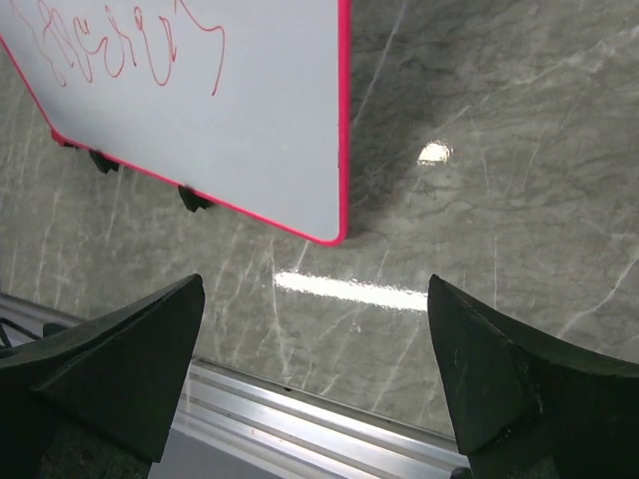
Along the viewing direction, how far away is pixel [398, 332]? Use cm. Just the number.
33.6
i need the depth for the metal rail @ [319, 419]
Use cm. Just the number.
37.8
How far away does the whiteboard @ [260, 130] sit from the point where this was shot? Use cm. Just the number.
29.2
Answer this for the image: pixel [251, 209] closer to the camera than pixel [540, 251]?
no
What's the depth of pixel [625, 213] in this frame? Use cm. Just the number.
25.6
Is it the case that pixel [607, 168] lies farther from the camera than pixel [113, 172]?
no
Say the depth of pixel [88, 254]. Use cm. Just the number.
54.3
